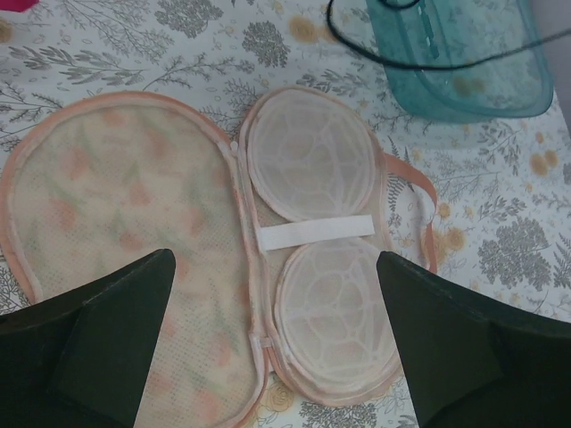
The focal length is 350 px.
Q: The surface at (512, 333) is how far from the surface at (153, 99)?
A: 13.4 inches
Q: Which lies at a shorter distance from the camera: the surface at (228, 72) or the surface at (25, 385)?
A: the surface at (25, 385)
Q: Who is nearer to the camera, the surface at (512, 333) or the surface at (153, 99)?
A: the surface at (512, 333)
Q: Pick the nearer of the surface at (301, 310) and the surface at (544, 49).
A: the surface at (301, 310)
